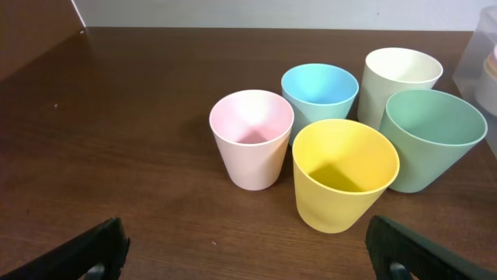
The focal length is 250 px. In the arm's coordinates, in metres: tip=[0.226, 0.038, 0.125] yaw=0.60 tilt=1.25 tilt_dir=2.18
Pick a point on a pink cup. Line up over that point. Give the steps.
Pink cup: at (251, 117)
Going straight down, the gripper lands: below the image
Offset right in the image ~ -0.002 m
Offset up in the image ~ 0.164 m
Image right, in the arm's axes = (cos(yaw), sin(yaw)) = (cos(0.60), sin(0.60)) = (0.825, 0.565)
Image up, in the arm's axes = (-sin(yaw), cos(yaw)) = (-0.565, 0.825)
Move = offset right * image right + offset up * image up = -0.002 * (0.825, 0.565) + 0.164 * (-0.565, 0.825) = (-0.094, 0.134) m
Target = tip + move = (0.226, 0.038) + (-0.094, 0.134) = (0.132, 0.172) m
Length of the move = sqrt((-0.094)**2 + 0.134**2) = 0.164 m
Lined up to begin with (within 0.02 m)? 0.164 >= 0.02, so no
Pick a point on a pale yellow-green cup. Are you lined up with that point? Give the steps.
Pale yellow-green cup: at (345, 156)
Going straight down, the gripper lands: below the image
Offset right in the image ~ 0.086 m
Offset up in the image ~ 0.111 m
Image right, in the arm's axes = (cos(yaw), sin(yaw)) = (cos(0.60), sin(0.60)) = (0.825, 0.565)
Image up, in the arm's axes = (-sin(yaw), cos(yaw)) = (-0.565, 0.825)
Move = offset right * image right + offset up * image up = 0.086 * (0.825, 0.565) + 0.111 * (-0.565, 0.825) = (0.008, 0.140) m
Target = tip + move = (0.226, 0.038) + (0.008, 0.140) = (0.234, 0.178) m
Length of the move = sqrt(0.008**2 + 0.140**2) = 0.140 m
Lined up (within 0.02 m)? 0.140 >= 0.02, so no
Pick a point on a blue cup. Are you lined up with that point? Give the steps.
Blue cup: at (320, 85)
Going straight down, the gripper lands: below the image
Offset right in the image ~ 0.079 m
Offset up in the image ~ 0.210 m
Image right, in the arm's axes = (cos(yaw), sin(yaw)) = (cos(0.60), sin(0.60)) = (0.825, 0.565)
Image up, in the arm's axes = (-sin(yaw), cos(yaw)) = (-0.565, 0.825)
Move = offset right * image right + offset up * image up = 0.079 * (0.825, 0.565) + 0.210 * (-0.565, 0.825) = (-0.053, 0.218) m
Target = tip + move = (0.226, 0.038) + (-0.053, 0.218) = (0.173, 0.256) m
Length of the move = sqrt((-0.053)**2 + 0.218**2) = 0.224 m
Lined up (within 0.02 m)? 0.224 >= 0.02, so no
